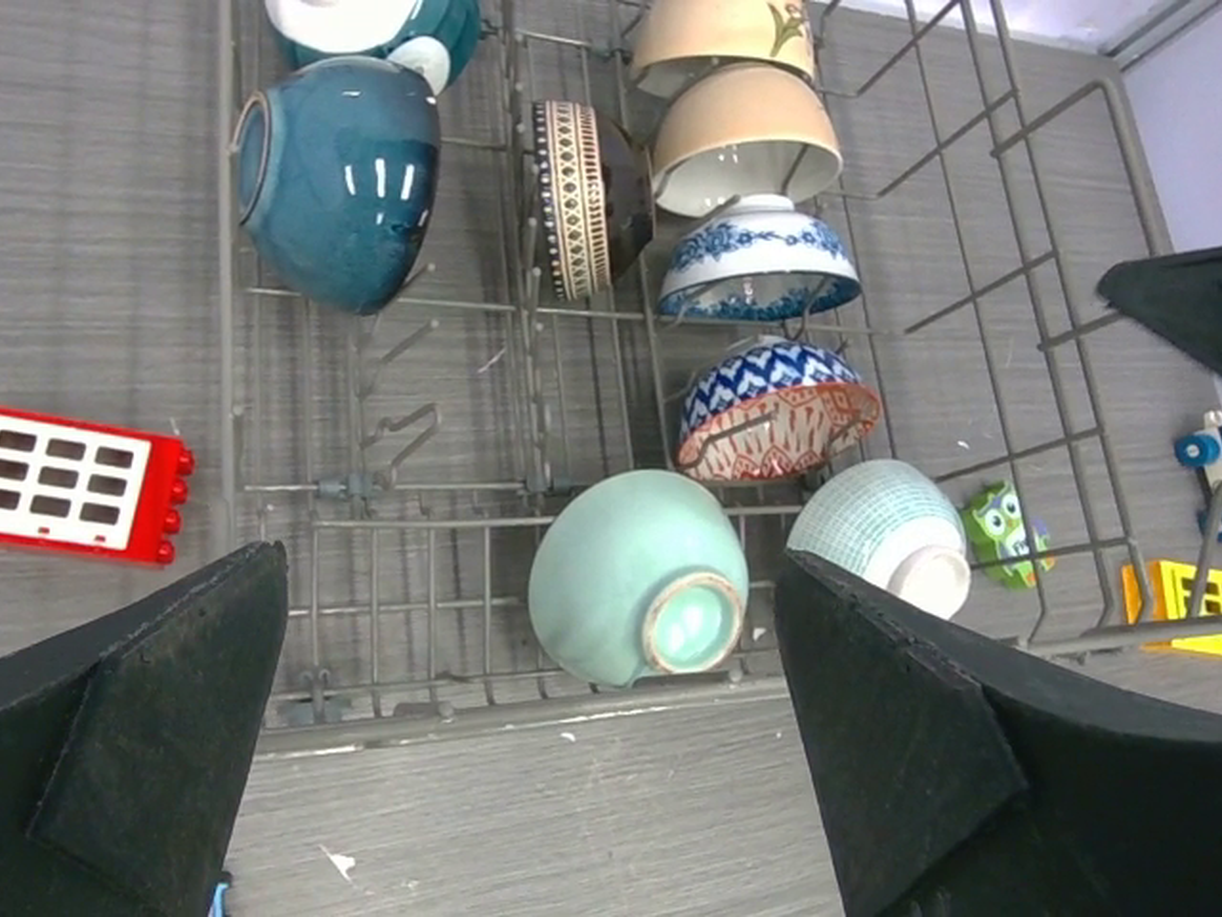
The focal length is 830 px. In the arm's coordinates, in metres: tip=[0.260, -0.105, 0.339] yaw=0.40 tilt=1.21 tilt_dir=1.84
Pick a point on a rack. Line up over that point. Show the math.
Rack: at (426, 419)
Going straight down, the gripper lands at: (339, 675)
Gap right in the picture ≈ 0.039 m
Gap up in the picture ≈ 0.149 m
Picture right, in the arm's axes = (cos(yaw), sin(yaw)) = (cos(0.40), sin(0.40)) = (0.921, 0.389)
Picture up, in the arm's axes = (-sin(yaw), cos(yaw)) = (-0.389, 0.921)
Move = gap right × picture right + gap up × picture up = 0.039 × (0.921, 0.389) + 0.149 × (-0.389, 0.921) = (-0.022, 0.152) m
Target = tip + move = (0.260, -0.105) + (-0.022, 0.152) = (0.238, 0.047) m
Length of the move = √((-0.022)² + 0.152²) = 0.154 m
Lined up to begin with (within 0.02 m)? 0.154 ≥ 0.02, so no
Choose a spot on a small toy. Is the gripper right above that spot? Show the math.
Small toy: at (62, 486)
Going straight down, the gripper lands at: (339, 675)
Gap right in the picture ≈ -0.141 m
Gap up in the picture ≈ 0.082 m
Picture right, in the arm's axes = (cos(yaw), sin(yaw)) = (cos(0.40), sin(0.40)) = (0.921, 0.389)
Picture up, in the arm's axes = (-sin(yaw), cos(yaw)) = (-0.389, 0.921)
Move = gap right × picture right + gap up × picture up = -0.141 × (0.921, 0.389) + 0.082 × (-0.389, 0.921) = (-0.162, 0.021) m
Target = tip + move = (0.260, -0.105) + (-0.162, 0.021) = (0.098, -0.084) m
Length of the move = √((-0.162)² + 0.021²) = 0.163 m
Lined up (within 0.02 m)? 0.163 ≥ 0.02, so no
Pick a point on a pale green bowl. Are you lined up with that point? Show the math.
Pale green bowl: at (640, 577)
Going straight down, the gripper lands at: (339, 675)
Gap right in the picture ≈ 0.122 m
Gap up in the picture ≈ 0.041 m
Picture right, in the arm's axes = (cos(yaw), sin(yaw)) = (cos(0.40), sin(0.40)) = (0.921, 0.389)
Picture up, in the arm's axes = (-sin(yaw), cos(yaw)) = (-0.389, 0.921)
Move = gap right × picture right + gap up × picture up = 0.122 × (0.921, 0.389) + 0.041 × (-0.389, 0.921) = (0.096, 0.085) m
Target = tip + move = (0.260, -0.105) + (0.096, 0.085) = (0.356, -0.020) m
Length of the move = √(0.096² + 0.085²) = 0.128 m
Lined up (within 0.02 m)? 0.128 ≥ 0.02, so no
